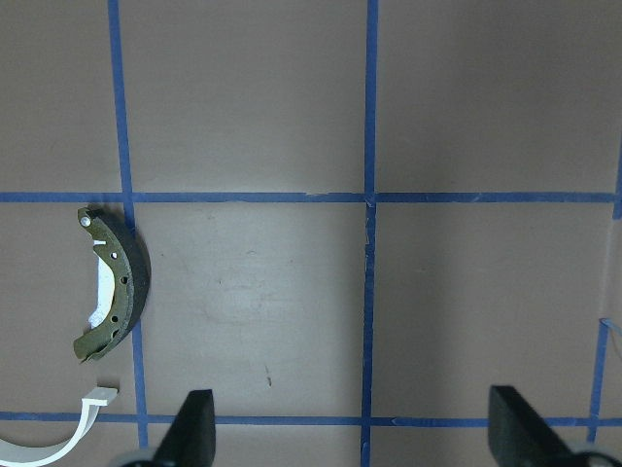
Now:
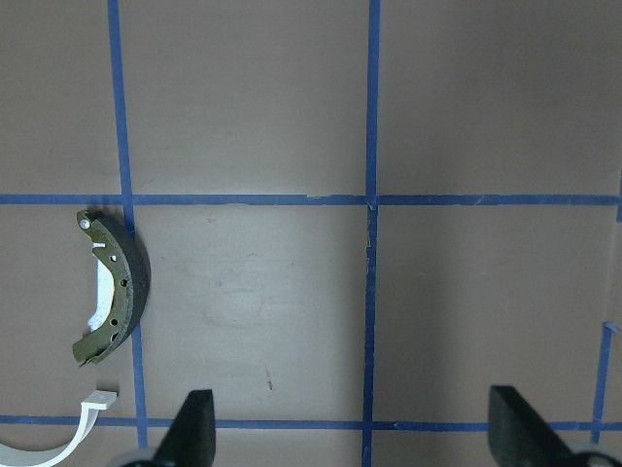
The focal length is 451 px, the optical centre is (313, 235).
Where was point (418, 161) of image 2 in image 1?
[416, 159]
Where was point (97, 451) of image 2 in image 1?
[98, 448]
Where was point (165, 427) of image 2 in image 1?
[166, 424]
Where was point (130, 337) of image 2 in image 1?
[131, 333]
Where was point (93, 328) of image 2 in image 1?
[94, 325]
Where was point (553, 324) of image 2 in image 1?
[550, 321]
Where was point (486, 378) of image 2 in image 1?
[485, 375]
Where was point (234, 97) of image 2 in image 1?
[234, 96]
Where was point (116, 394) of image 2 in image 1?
[116, 390]
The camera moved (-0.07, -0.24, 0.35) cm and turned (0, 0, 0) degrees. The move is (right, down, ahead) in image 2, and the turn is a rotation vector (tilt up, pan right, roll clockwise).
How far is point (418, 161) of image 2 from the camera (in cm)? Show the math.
In image 1: (416, 159)
Lens distortion: small
Without the rotation = (416, 159) rotated by (0, 0, 0) degrees = (416, 159)
Parallax in x = 416 - 418 = -2 px, too small to triangulate
Estimated depth: about 43.0 cm
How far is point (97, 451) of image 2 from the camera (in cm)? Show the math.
In image 1: (98, 448)
Lens distortion: small
Without the rotation = (98, 448) rotated by (0, 0, 0) degrees = (98, 448)
Parallax in y = 448 - 451 = -3 px, too small to triangulate
Estimated depth: about 48.9 cm
